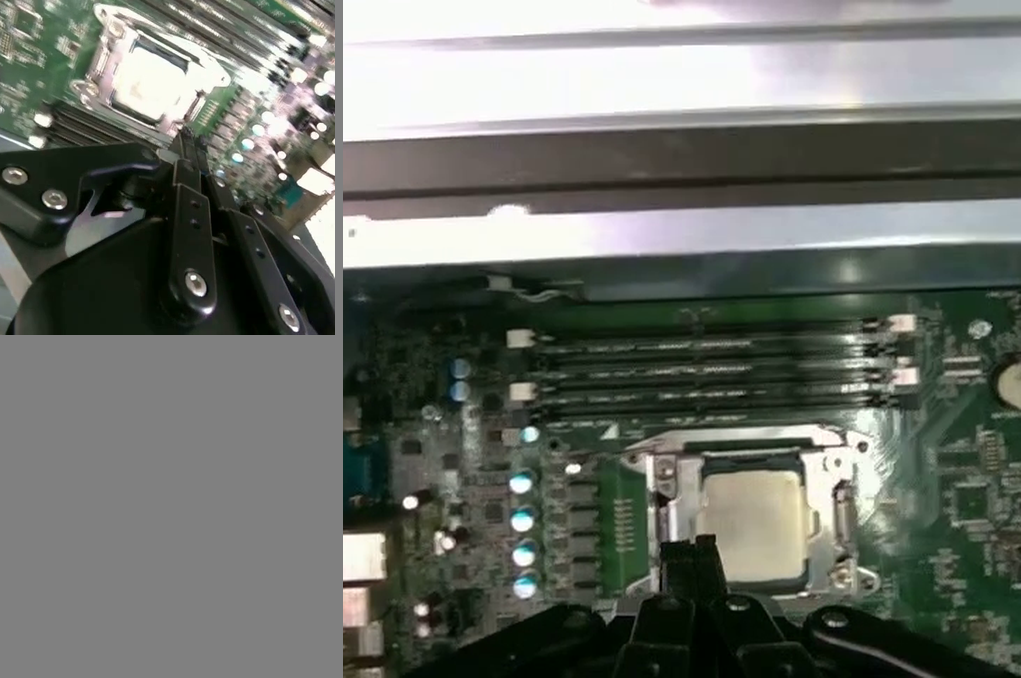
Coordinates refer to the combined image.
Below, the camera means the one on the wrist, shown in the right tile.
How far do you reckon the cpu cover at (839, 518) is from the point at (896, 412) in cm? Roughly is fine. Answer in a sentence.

The distance of the cpu cover at (839, 518) from the point at (896, 412) is about 5 cm.

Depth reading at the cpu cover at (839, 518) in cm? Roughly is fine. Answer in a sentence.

The camera is separated from the cpu cover at (839, 518) by 23 cm.

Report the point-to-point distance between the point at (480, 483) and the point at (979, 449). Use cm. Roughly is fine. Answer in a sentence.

The point at (480, 483) and the point at (979, 449) are 21 cm apart.

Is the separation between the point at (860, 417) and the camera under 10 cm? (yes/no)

no

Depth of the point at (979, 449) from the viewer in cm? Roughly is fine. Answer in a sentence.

From the look of it, the point at (979, 449) is 24 cm from the camera.

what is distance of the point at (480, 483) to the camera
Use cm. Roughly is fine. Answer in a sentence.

The point at (480, 483) appears at a camera distance of 22 cm.

